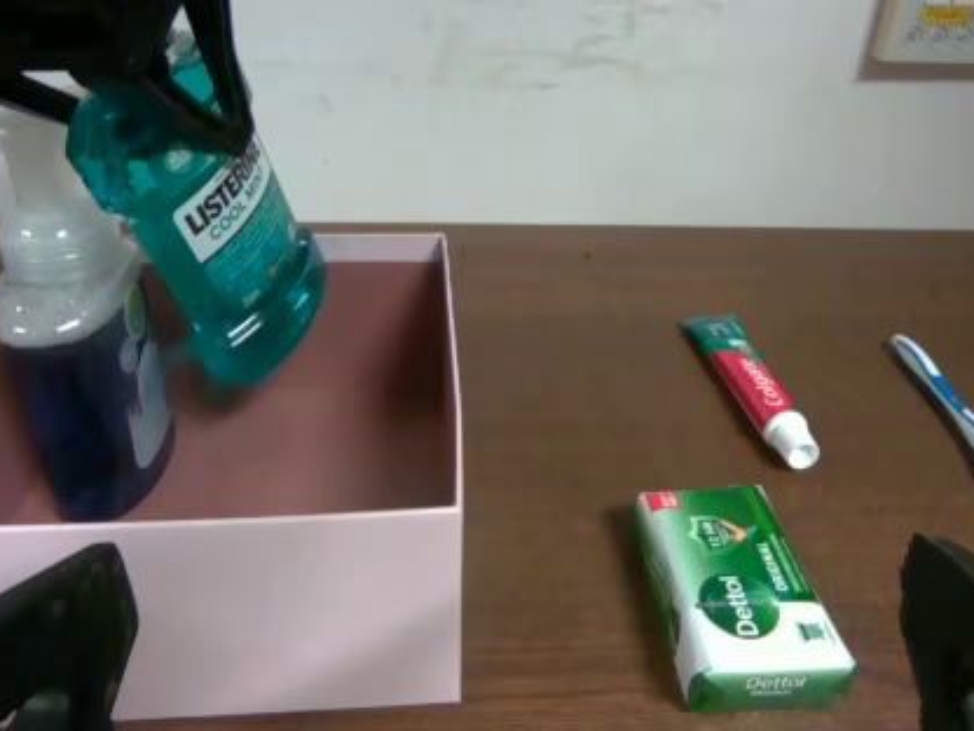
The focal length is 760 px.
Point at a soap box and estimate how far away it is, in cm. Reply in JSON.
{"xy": [755, 640], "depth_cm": 25.5}
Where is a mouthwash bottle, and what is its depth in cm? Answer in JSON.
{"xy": [200, 200], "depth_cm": 26.5}
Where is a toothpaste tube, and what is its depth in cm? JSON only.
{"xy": [719, 336], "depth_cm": 45.9}
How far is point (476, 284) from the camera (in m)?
0.54
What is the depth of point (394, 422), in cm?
39.5
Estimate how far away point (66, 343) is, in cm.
28.5
